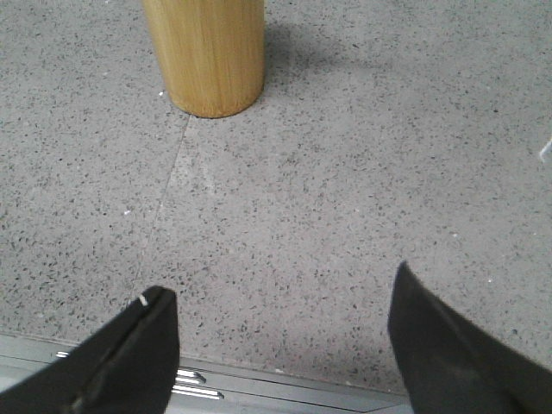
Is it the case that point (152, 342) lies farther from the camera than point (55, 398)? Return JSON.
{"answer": true}
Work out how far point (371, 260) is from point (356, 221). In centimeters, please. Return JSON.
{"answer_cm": 2.9}
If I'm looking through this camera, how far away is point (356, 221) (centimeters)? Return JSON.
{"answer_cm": 28.8}
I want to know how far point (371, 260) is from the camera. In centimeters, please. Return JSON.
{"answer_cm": 27.4}
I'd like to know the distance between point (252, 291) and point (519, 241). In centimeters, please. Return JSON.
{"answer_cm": 17.8}
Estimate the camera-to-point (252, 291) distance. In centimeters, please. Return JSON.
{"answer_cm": 26.3}
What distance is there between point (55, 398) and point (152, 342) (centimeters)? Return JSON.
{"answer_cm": 3.0}
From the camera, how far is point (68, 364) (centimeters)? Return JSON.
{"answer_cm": 7.7}
